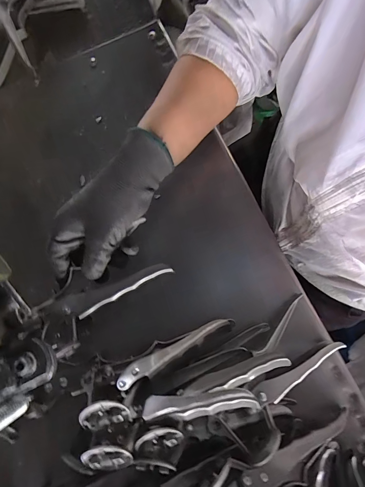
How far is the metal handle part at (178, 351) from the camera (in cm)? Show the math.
Opposite edges: (115, 384), (233, 322)
True span: about 14.4 cm
Span in the image = sqrt((233 - 115)^2 + (384 - 322)^2) = 133 px
Focal length: about 290 px
Depth = focal length * true span / span in the image = 290 * 14.4 / 133 = 31.4 cm
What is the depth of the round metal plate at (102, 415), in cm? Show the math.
Opposite edges: (78, 422), (128, 408)
True span: about 4.8 cm
Span in the image = sqrt((128 - 78)^2 + (422 - 408)^2) = 52 px
Depth = focal length * true span / span in the image = 290 * 4.8 / 52 = 26.8 cm
